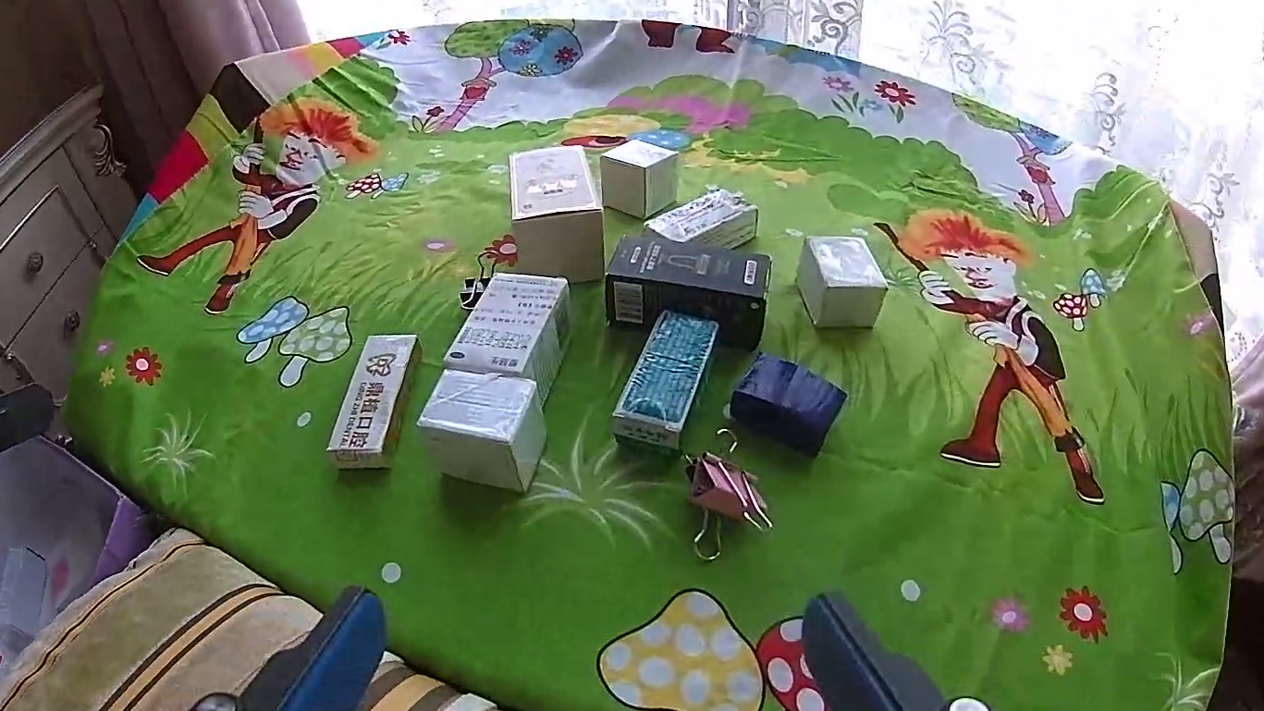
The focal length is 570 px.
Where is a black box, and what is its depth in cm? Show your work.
Pixel: (650, 274)
Edges: (605, 276), (765, 303)
Size in the image = √((765 − 605)² + (303 − 276)²) = 162 px
Actual size ≈ 8.2 cm
Depth = focal length × actual size / size in the image = 570 × 8.2 / 162 = 28.9 cm
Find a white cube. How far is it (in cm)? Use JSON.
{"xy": [840, 282], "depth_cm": 28.2}
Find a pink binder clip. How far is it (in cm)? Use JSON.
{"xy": [722, 486], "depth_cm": 22.3}
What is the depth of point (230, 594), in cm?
20.0
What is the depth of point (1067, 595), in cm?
19.9
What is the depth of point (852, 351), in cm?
29.6
